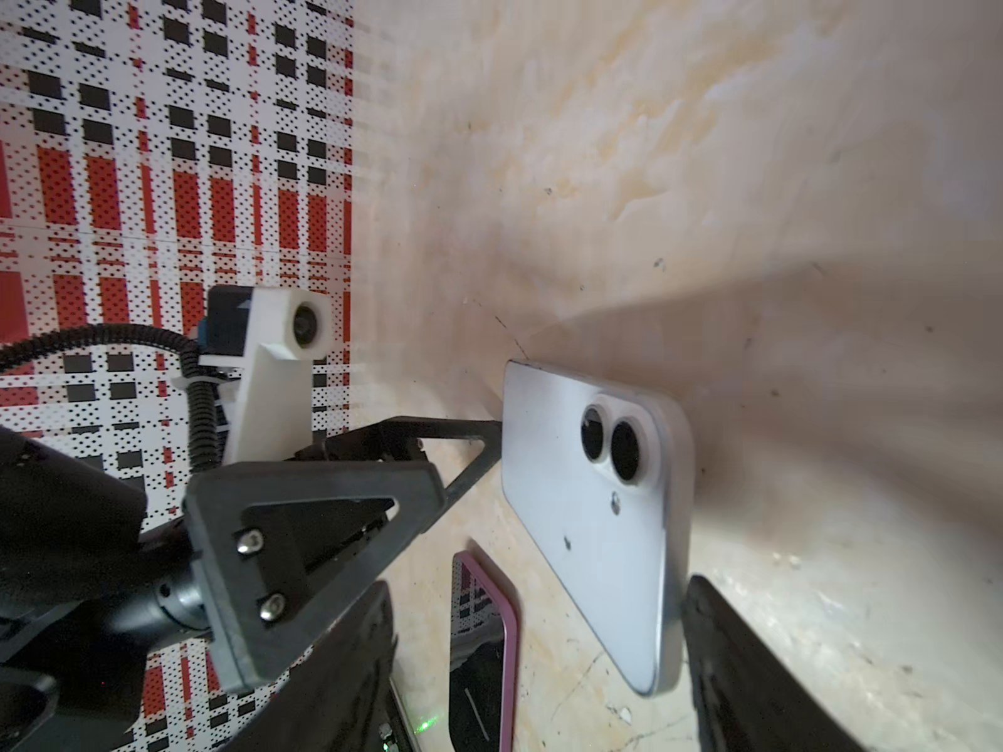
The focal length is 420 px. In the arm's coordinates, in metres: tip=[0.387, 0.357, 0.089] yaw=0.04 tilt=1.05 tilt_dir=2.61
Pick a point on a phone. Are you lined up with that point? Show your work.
Phone: at (477, 703)
Where the gripper would land if lowered vertically: (621, 571)
Offset right in the image ≈ -0.161 m
Offset up in the image ≈ -0.144 m
Image right, in the arm's axes = (cos(yaw), sin(yaw)) = (cos(0.04), sin(0.04)) = (0.999, 0.040)
Image up, in the arm's axes = (-sin(yaw), cos(yaw)) = (-0.040, 0.999)
Move = offset right × image right + offset up × image up = -0.161 × (0.999, 0.040) + (-0.144) × (-0.040, 0.999) = (-0.155, -0.150) m
Target = tip + move = (0.387, 0.357) + (-0.155, -0.150) = (0.232, 0.207) m
Length of the move = √((-0.155)² + (-0.150)²) = 0.216 m
Lined up (within 0.02 m)? 0.216 ≥ 0.02, so no
